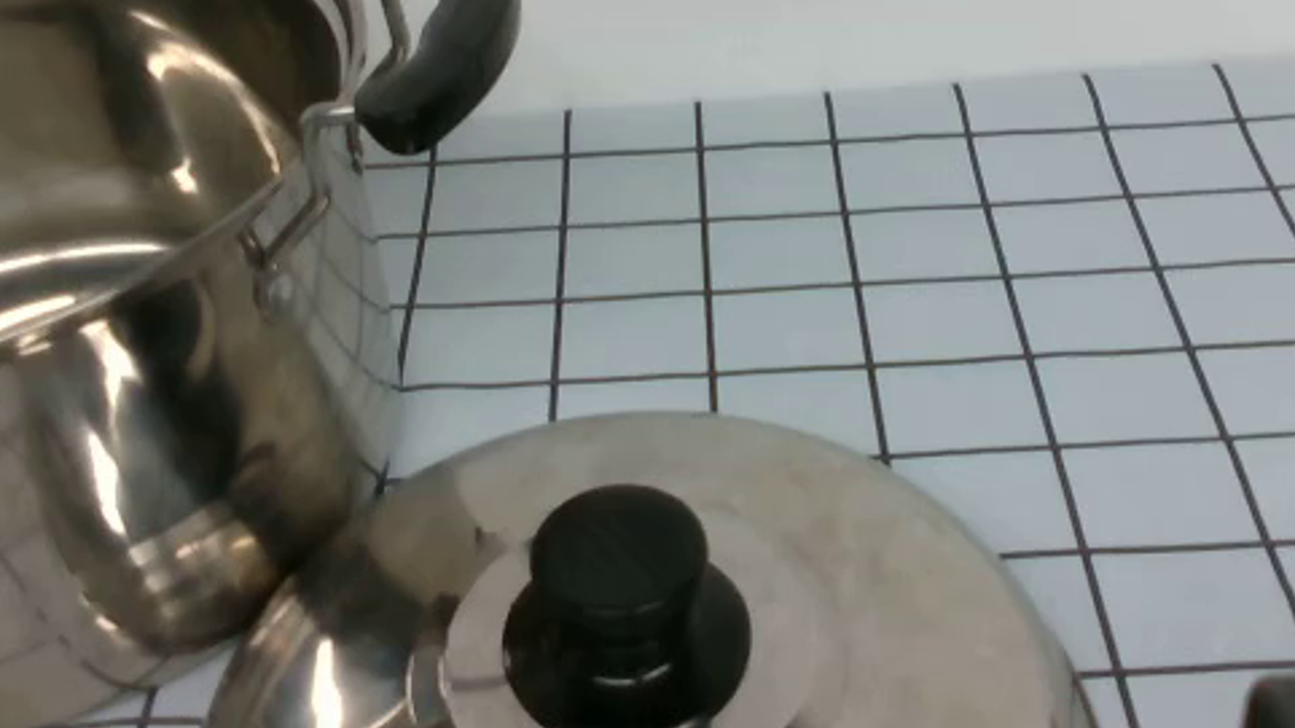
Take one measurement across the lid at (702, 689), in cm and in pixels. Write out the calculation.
True size ~ 20.4 cm
Edge pixels: (218, 691), (1075, 688)
Size in pixels = sqrt((1075 - 218)**2 + (691 - 688)**2) = 857 px
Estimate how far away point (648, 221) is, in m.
0.559
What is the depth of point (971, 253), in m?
0.541
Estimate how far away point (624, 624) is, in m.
0.329
